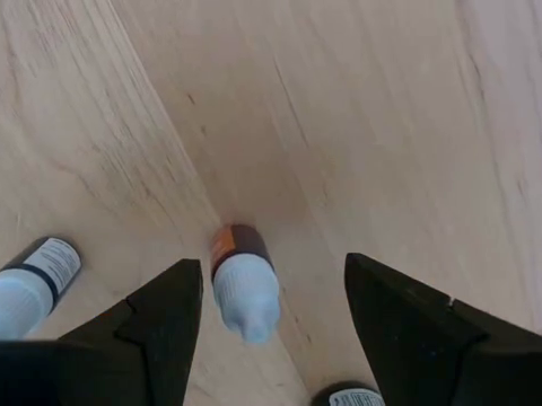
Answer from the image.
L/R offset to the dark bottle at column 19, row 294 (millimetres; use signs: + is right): -72
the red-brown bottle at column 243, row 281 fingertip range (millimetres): 11
